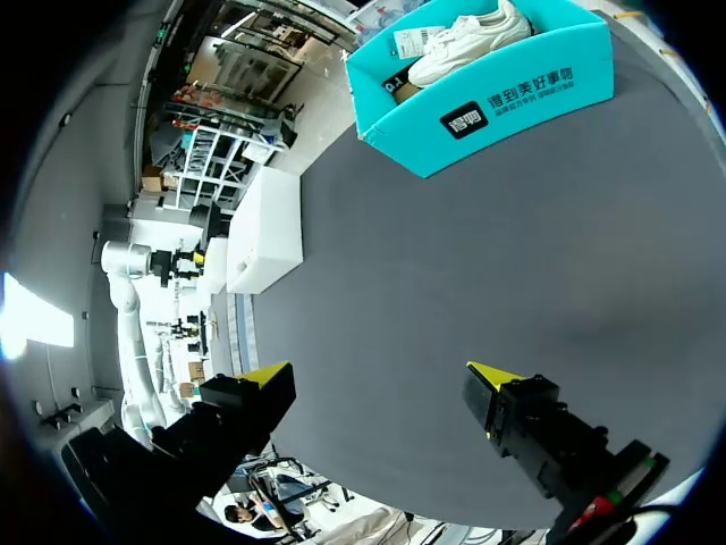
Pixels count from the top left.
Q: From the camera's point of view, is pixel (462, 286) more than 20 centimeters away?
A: yep
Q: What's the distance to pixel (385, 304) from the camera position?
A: 43.5 centimeters
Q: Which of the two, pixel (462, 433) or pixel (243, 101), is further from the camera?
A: pixel (243, 101)
